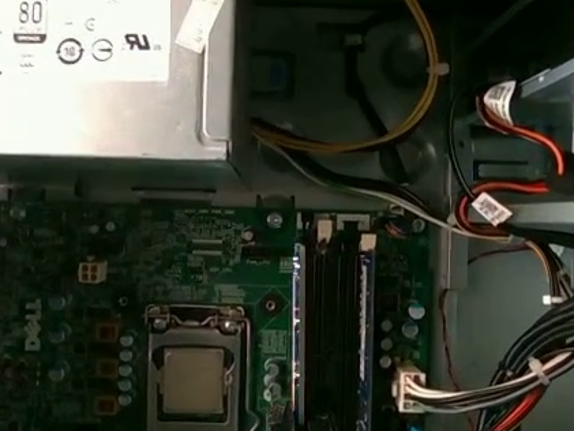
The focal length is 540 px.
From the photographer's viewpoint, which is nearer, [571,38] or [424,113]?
[571,38]

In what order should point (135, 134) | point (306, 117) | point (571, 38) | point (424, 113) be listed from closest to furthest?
1. point (135, 134)
2. point (571, 38)
3. point (424, 113)
4. point (306, 117)

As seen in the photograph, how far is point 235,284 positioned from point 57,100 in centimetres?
15.9

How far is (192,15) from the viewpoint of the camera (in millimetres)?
134

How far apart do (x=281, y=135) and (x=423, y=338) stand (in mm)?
123

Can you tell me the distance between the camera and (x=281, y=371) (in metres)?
0.273

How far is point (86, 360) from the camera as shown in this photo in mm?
270

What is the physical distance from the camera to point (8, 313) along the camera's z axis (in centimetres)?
27.0

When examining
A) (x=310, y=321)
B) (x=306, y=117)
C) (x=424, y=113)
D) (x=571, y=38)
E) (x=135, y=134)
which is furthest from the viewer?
(x=306, y=117)

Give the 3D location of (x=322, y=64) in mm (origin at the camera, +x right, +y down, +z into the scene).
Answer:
(19, -80, 288)

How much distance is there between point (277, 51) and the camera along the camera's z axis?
28.7cm

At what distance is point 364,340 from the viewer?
25.9 centimetres

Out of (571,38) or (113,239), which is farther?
(113,239)

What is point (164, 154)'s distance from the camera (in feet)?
0.438

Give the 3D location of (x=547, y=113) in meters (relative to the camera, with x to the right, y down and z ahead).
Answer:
(0.116, -0.045, 0.244)

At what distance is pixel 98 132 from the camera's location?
133 mm

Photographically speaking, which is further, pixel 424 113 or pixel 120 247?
pixel 120 247

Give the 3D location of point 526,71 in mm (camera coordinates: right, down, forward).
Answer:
(95, -57, 216)

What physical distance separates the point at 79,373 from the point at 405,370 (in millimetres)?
162

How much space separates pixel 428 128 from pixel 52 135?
0.679ft

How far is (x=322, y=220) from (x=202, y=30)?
0.141m

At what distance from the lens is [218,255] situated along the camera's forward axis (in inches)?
10.83

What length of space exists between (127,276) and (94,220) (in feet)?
0.109
